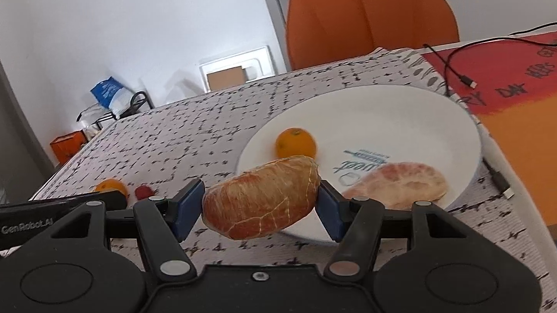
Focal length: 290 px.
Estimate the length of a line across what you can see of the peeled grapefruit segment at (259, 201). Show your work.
Real span: about 5.4 cm
Edges: (204, 222), (320, 180)
Span in the image = sqrt((320 - 204)^2 + (222 - 180)^2) = 123 px
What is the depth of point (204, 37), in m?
1.761
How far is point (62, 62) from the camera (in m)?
1.950
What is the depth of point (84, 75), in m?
1.990
